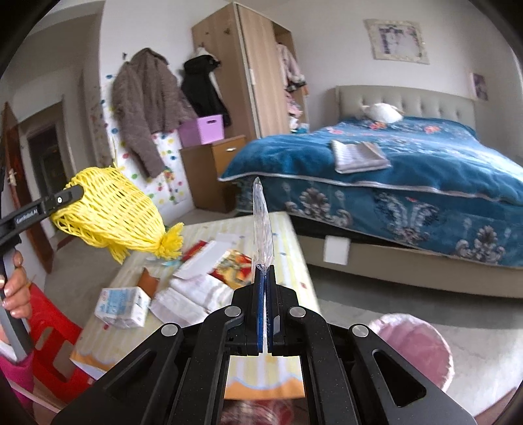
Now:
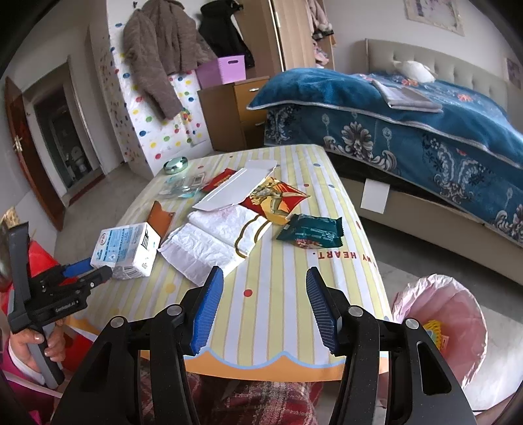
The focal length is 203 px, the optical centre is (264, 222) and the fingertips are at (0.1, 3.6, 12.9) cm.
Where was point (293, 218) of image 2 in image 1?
[247, 283]
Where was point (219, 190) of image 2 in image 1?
[193, 262]
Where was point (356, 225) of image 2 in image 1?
[299, 285]
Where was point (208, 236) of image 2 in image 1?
[185, 299]
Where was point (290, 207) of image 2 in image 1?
[245, 276]
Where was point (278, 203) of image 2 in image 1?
[236, 273]
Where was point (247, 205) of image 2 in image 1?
[214, 274]
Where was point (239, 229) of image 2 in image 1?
[207, 293]
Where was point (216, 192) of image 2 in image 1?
[191, 263]
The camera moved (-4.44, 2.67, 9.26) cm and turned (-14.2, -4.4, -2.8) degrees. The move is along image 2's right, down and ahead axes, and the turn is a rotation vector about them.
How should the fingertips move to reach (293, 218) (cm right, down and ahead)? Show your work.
In image 1: (247, 283)
Lens distortion: small
Corrected for the turn = (247, 283) rotated by (14.2, 4.4, 2.8) degrees = (261, 230)
Parallax in x = 261 − 293 = -32 px
Pixels from centre = 261 − 264 = -3 px
Depth = (focal length × move right − pixels from centre × move ahead) ÷ parallax = (203 × (-4.44) − (-3) × 9.26) ÷ (-32) = (-901.32 − (-27.78)) ÷ (-32) = -873.54 ÷ (-32) = 27.3 cm
Right of the camera = (x − centre x) × depth ÷ focal length = (293 − 264) × 27.3 ÷ 203 = 3.9 cm
Down from the camera = (y − centre y) × depth ÷ focal length = (218 − 222) × 27.3 ÷ 203 = -0.5 cm
From the fingertips = (right, down, depth) − fingertips = (3.9, -0.5, 27.3) − (0.1, 3.6, 12.9) = (3.8, -4.1, 14.4) cm
Between the fingers? no
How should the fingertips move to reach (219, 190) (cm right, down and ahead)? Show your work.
In image 1: (193, 262)
Lens distortion: too large to triangulate
Depth by eye ≈ 34.0 cm
Right of the camera ≈ -7.6 cm
Down from the camera ≈ -5.5 cm
From the fingertips = (right, down, depth) − fingertips = (-7.6, -5.5, 34.0) − (0.1, 3.6, 12.9) = (-7.7, -9.1, 21.1) cm
Between the fingers? no
